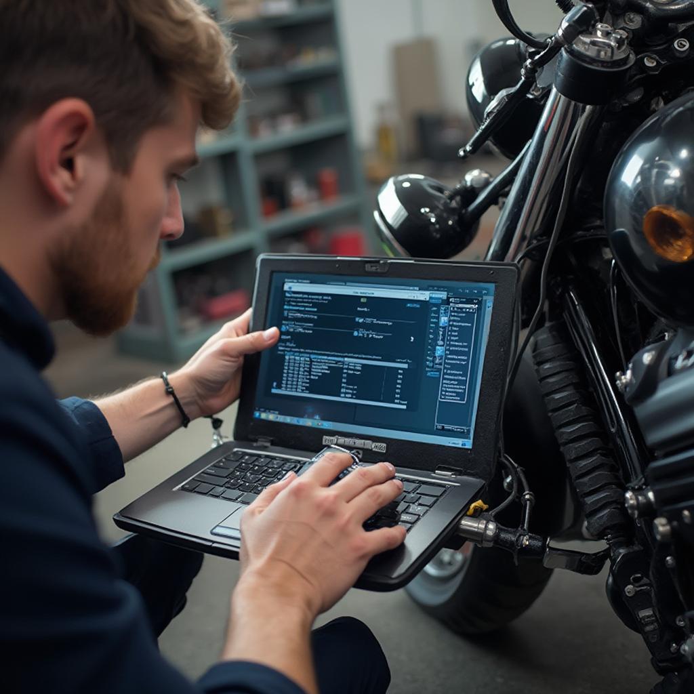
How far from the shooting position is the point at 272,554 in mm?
791

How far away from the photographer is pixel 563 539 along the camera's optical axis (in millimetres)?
1199

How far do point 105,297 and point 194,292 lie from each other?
306 centimetres

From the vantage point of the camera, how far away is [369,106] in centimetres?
639

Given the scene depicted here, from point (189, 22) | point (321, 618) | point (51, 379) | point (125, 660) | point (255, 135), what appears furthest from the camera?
point (255, 135)

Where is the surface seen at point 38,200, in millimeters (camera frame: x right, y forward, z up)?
(-255, 685, 121)

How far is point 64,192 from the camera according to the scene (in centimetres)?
68

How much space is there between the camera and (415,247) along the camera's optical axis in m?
1.27

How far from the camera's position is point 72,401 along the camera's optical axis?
3.75 feet

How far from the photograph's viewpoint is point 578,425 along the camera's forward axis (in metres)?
1.03

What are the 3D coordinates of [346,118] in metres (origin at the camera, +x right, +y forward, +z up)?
(0.00, 4.35, 1.20)

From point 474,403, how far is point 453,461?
0.08 metres

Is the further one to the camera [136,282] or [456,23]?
[456,23]

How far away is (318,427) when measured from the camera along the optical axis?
1.13 m

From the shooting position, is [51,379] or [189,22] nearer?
[189,22]

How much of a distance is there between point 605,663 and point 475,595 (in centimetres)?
26

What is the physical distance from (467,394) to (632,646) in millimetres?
710

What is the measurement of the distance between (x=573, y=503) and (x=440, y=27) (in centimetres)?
596

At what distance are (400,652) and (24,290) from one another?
3.52ft

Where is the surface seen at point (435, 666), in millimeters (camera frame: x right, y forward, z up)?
(156, 1460, -563)

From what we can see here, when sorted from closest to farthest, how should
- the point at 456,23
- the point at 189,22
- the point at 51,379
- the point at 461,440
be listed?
the point at 189,22
the point at 461,440
the point at 51,379
the point at 456,23

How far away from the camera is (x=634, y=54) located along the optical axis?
2.93 feet

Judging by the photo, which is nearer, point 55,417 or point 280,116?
point 55,417
